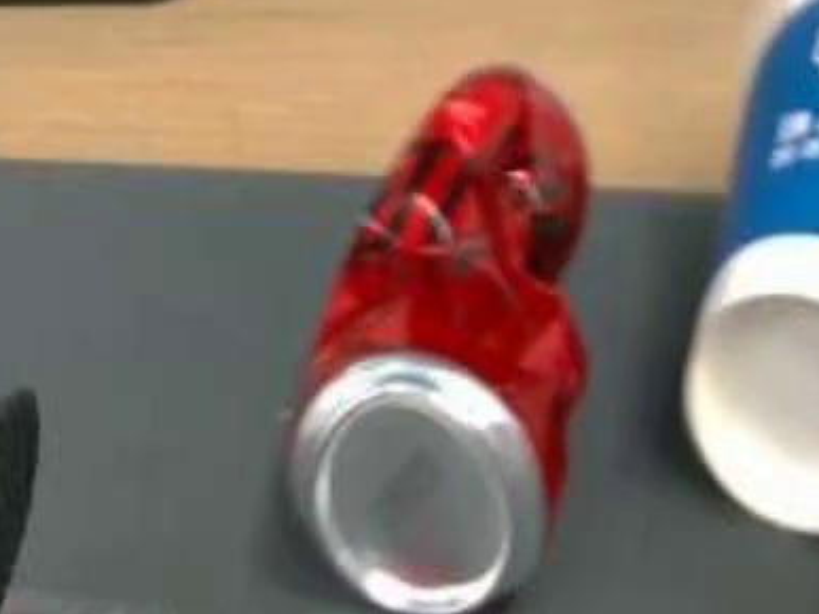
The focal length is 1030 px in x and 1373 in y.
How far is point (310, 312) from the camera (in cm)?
33.2
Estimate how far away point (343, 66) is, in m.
0.469
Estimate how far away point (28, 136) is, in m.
0.429
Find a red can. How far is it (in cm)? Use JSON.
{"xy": [447, 365], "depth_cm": 21.6}
